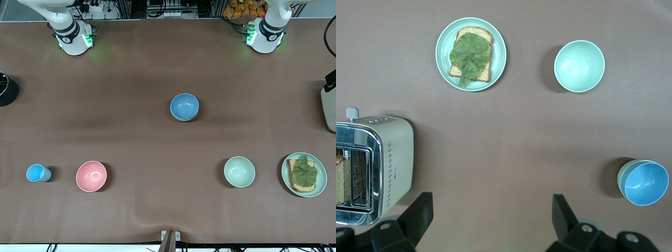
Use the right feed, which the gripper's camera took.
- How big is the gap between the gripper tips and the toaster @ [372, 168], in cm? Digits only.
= 42.6
